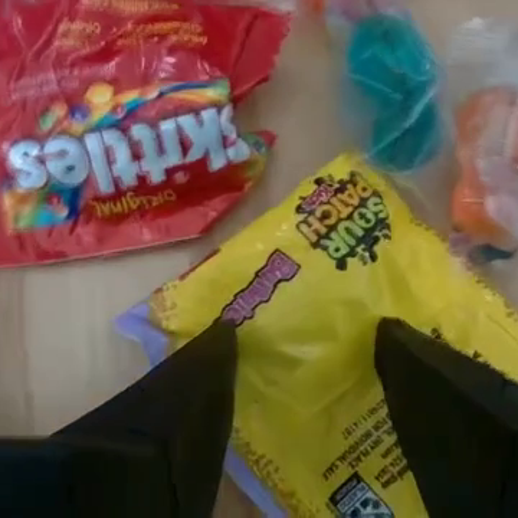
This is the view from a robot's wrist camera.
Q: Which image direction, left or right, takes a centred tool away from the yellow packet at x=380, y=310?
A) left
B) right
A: A)
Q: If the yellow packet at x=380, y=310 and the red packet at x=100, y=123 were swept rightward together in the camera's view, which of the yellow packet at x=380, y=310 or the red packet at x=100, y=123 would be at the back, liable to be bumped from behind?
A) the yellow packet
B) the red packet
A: B)
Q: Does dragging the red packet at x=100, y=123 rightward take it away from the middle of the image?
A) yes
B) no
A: B)
